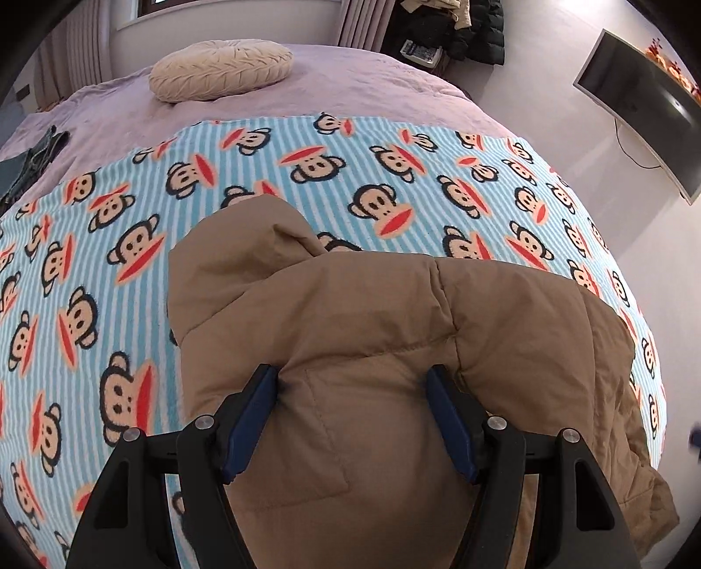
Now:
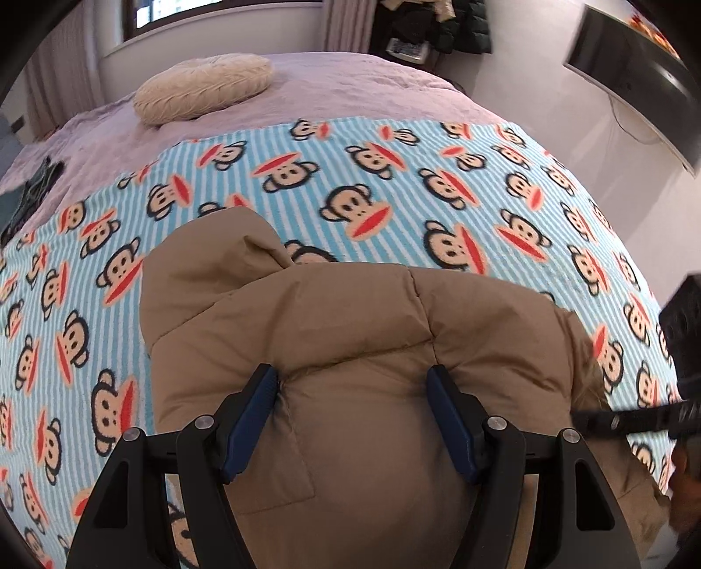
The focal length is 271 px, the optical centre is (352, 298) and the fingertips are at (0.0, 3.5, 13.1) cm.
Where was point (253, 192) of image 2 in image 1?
[281, 180]
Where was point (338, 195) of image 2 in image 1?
[365, 193]
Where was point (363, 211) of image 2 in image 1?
[389, 211]
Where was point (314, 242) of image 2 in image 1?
[345, 236]
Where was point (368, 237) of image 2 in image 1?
[394, 237]
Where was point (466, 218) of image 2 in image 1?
[480, 226]
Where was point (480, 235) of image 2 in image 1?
[492, 244]
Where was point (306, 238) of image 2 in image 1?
[337, 231]
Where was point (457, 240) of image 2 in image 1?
[473, 247]
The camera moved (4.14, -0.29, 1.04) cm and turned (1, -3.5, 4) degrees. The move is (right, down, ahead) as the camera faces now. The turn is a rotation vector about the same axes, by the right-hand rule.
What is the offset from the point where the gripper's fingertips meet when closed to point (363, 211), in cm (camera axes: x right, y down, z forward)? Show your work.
Match in image 1: (389, 211)
Lens distortion: small
Without the rotation = (389, 211) rotated by (-1, 3.5, -4) degrees = (400, 212)
Shift in x = 400 − 363 = 37 px
Pixels from centre = 400 − 352 = 48 px
Depth = (focal length × move right − pixels from centre × move ahead) ÷ shift = (271 × 4.14 − 48 × 1.04) ÷ 37 = (1121.94 − 49.92) ÷ 37 = 1072.02 ÷ 37 = 29.0 cm
Right of the camera ≈ 1.2 cm
Down from the camera ≈ -9.6 cm
From the fingertips = (right, down, depth) − fingertips = (1.2, -9.6, 29.0) − (0.0, 3.5, 13.1) = (1.2, -13.1, 15.9) cm
Between the fingers? no
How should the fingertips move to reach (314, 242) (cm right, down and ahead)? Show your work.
Match in image 1: (345, 236)
Lens distortion: small
Without the rotation = (345, 236) rotated by (-1, 3.5, -4) degrees = (357, 241)
Shift in x = 357 − 314 = 43 px
Pixels from centre = 357 − 352 = 5 px
Depth = (focal length × move right − pixels from centre × move ahead) ÷ shift = (271 × 4.14 − 5 × 1.04) ÷ 43 = (1121.94 − 5.2) ÷ 43 = 1116.74 ÷ 43 = 26.0 cm
Right of the camera = (x − centre x) × depth ÷ focal length = (314 − 352) × 26.0 ÷ 271 = -3.6 cm
Down from the camera = (y − centre y) × depth ÷ focal length = (242 − 298) × 26.0 ÷ 271 = -5.4 cm
From the fingertips = (right, down, depth) − fingertips = (-3.6, -5.4, 26.0) − (0.0, 3.5, 13.1) = (-3.6, -8.9, 12.9) cm
Between the fingers? no
